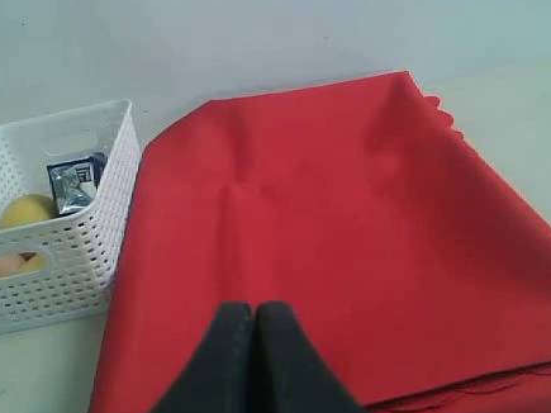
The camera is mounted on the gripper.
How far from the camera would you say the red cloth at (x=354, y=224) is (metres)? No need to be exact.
0.47 metres
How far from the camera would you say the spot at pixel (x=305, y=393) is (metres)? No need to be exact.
0.09 metres
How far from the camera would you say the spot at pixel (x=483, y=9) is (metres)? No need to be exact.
0.65 metres
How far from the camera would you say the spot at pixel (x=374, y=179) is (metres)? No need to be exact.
0.52 metres
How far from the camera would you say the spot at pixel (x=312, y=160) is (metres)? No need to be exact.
0.57 metres
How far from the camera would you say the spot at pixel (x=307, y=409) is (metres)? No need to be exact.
0.08 metres
